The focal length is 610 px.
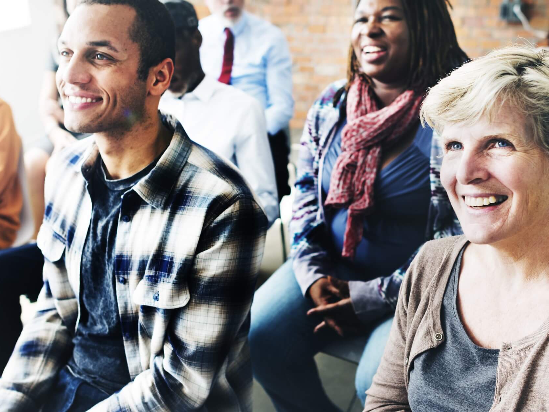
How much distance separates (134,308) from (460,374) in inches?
26.4

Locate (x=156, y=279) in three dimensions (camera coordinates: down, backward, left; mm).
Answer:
(151, -1246, 242)

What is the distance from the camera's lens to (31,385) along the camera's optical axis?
1373 millimetres

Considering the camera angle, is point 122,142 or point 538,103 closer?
point 538,103

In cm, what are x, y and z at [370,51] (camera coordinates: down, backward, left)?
(-42, -164, -26)

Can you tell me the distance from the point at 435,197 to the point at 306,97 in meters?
0.58

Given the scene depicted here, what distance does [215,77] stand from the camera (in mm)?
1953

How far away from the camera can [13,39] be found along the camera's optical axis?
1.81 meters

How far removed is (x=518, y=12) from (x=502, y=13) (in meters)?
0.05

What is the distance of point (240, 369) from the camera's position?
139cm

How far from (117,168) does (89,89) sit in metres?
0.19

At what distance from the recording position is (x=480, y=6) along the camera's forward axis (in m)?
1.77

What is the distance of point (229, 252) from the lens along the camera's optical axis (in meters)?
1.22

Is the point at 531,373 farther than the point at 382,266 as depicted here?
No

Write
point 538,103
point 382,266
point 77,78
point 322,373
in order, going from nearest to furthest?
point 538,103 → point 77,78 → point 382,266 → point 322,373

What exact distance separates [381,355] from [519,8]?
44.3 inches

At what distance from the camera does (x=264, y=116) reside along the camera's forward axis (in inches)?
73.8

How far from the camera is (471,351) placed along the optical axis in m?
1.04

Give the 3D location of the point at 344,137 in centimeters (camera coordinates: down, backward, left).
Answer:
(-19, -171, -20)

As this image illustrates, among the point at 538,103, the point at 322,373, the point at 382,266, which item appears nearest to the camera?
the point at 538,103

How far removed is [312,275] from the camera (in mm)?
1753

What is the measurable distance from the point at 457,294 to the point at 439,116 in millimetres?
332

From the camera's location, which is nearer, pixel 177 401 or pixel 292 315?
pixel 177 401
